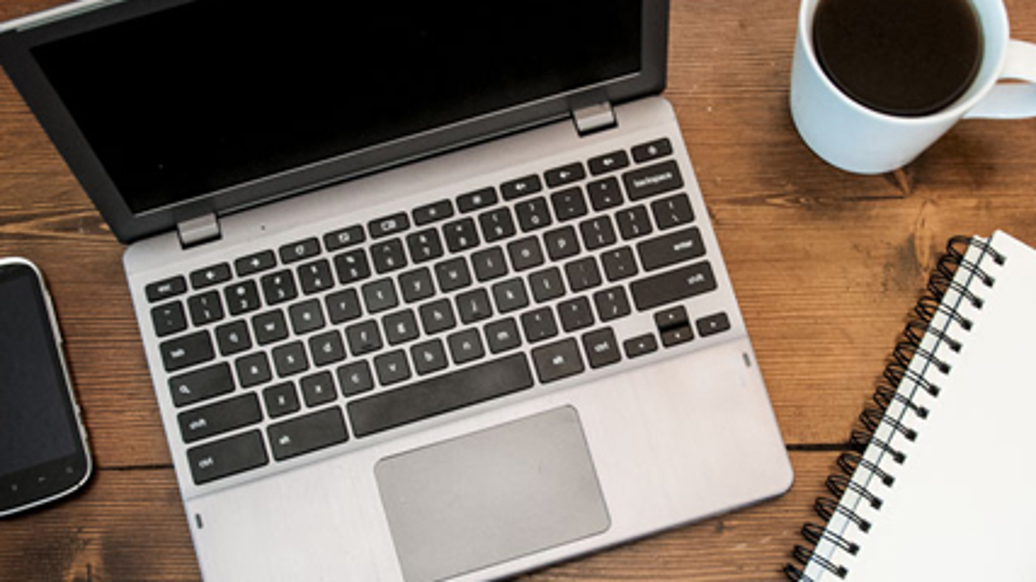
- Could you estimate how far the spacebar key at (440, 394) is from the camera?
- 661 mm.
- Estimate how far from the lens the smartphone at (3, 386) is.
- 683 mm.
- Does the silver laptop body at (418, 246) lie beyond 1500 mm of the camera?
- No.
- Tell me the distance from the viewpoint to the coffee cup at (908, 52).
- 658 mm.
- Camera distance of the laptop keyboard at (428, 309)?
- 666 mm.
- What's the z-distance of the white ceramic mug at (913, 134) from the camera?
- 642 mm.
